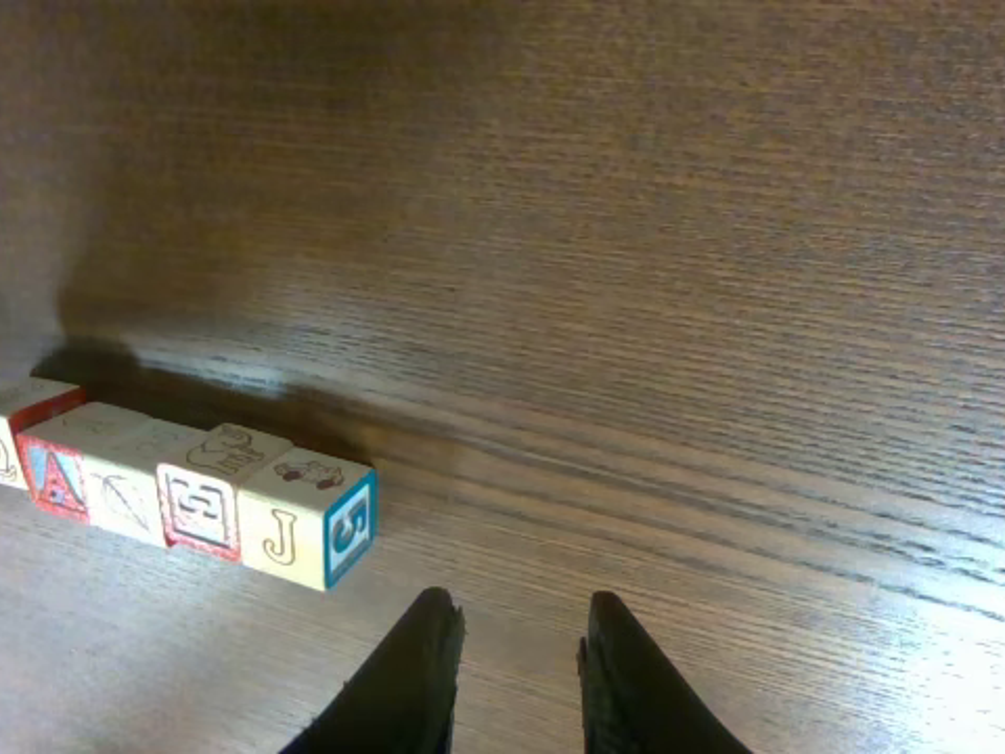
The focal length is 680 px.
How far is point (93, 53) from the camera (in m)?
0.20
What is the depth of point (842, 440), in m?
0.17
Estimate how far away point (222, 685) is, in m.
0.29
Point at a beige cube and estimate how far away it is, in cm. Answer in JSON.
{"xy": [308, 495], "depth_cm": 20.1}
